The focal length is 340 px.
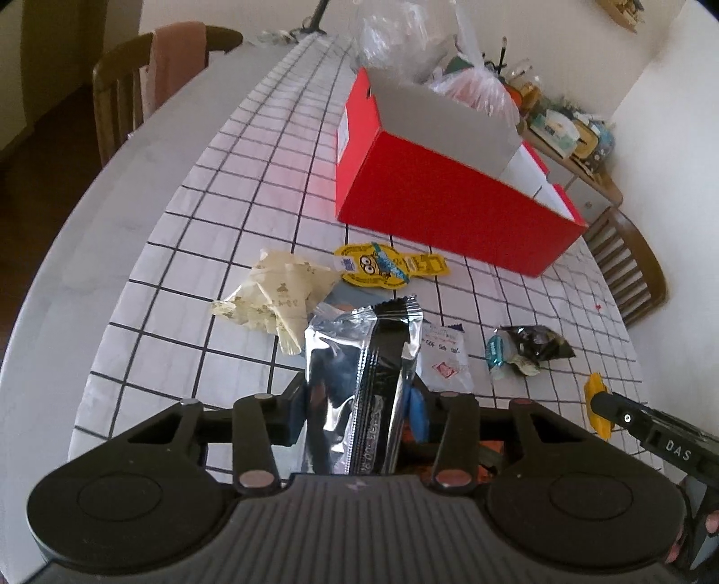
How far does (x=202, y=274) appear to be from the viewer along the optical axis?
0.232 meters

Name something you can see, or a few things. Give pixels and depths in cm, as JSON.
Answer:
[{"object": "silver packet", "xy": [342, 387], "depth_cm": 12.2}]

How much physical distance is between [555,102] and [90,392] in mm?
1466

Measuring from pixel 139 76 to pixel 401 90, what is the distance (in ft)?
1.956

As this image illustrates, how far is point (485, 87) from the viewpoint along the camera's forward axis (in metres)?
0.558

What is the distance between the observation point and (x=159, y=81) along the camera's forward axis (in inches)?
21.73

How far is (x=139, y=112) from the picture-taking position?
57.2cm

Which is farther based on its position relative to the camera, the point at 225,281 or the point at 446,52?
the point at 446,52

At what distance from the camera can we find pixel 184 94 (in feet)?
1.232

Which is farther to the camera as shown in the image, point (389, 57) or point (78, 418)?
point (389, 57)

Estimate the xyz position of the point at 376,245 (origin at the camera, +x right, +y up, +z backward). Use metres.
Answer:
(0.019, 0.049, -0.303)

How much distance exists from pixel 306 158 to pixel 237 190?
0.347 feet

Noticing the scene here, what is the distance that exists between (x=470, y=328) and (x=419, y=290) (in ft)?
0.200

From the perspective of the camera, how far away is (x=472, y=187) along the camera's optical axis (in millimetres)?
275

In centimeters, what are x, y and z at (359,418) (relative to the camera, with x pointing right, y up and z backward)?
(0.1, -4.3, -11.6)

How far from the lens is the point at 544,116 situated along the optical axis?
2.893 feet

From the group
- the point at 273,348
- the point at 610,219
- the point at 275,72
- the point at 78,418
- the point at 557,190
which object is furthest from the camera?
the point at 610,219

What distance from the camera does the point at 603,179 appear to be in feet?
3.327
